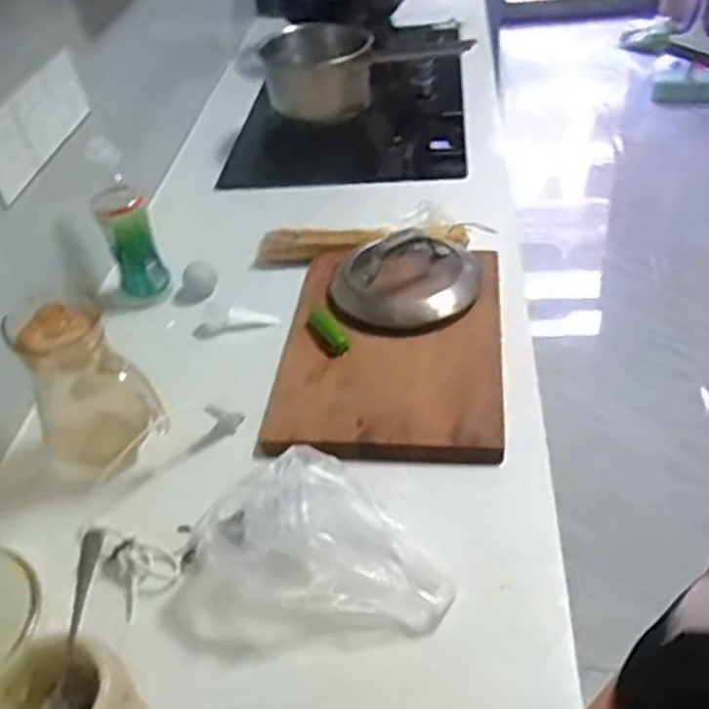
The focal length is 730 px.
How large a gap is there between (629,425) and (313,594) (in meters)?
1.434

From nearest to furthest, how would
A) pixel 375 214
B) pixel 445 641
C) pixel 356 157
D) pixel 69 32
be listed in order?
pixel 445 641, pixel 69 32, pixel 375 214, pixel 356 157

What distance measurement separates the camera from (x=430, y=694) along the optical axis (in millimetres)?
587

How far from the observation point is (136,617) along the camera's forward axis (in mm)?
655

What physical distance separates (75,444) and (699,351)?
177.8cm

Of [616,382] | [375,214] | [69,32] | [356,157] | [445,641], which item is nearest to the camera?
[445,641]

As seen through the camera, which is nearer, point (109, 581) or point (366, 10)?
point (109, 581)

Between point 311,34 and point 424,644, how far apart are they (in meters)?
1.054

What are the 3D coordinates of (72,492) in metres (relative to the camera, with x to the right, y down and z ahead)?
(-0.309, 0.152, 0.802)

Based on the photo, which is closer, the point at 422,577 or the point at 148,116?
the point at 422,577

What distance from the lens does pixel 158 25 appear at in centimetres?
167.8

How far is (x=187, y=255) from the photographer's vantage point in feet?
4.462

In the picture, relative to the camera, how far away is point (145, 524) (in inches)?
28.03

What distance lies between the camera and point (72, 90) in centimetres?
98.3

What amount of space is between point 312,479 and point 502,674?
0.222 m

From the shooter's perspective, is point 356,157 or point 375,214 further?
point 356,157

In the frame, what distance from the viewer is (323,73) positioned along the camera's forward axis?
1.222 meters

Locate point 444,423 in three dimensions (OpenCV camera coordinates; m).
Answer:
(0.097, 0.074, 0.787)

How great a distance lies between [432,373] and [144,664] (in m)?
0.415

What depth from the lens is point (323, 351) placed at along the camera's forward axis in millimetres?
868

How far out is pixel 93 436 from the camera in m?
0.813

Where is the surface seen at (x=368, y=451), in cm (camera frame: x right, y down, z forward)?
(1.5, 10.0, 75.6)

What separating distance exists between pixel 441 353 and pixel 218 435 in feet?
0.897
